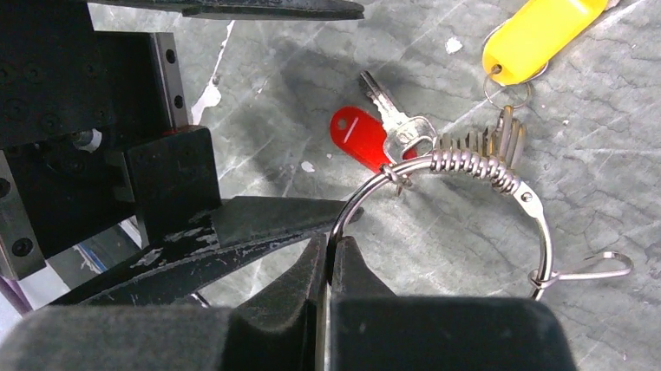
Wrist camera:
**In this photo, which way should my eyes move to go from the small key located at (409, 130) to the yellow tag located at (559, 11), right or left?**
Right

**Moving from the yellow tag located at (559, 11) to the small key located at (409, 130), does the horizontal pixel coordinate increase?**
No

